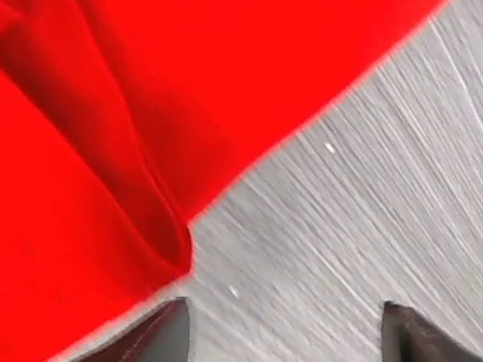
side shift to align with the cloth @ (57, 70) (mm; positive means right): -55
distance camera to the cloth (mm): 137
